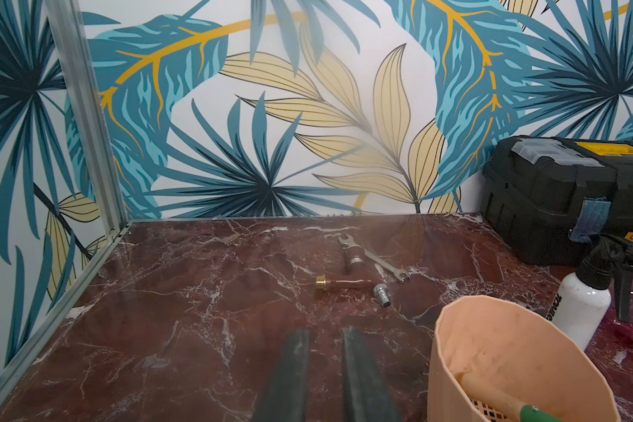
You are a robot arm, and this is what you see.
Q1. Which vertical adjustment, up or down in the camera picture, aims the jaws straight at the pointed lime-green trowel?
A1. Looks like down.

Q2. Lateral shift needed to align the end effector with the pointed lime-green trowel?
A2. 0.167 m right to line up with the pointed lime-green trowel.

Q3. How far does the TCP still need to travel forward to reach the level of the pointed lime-green trowel?
A3. About 0.089 m.

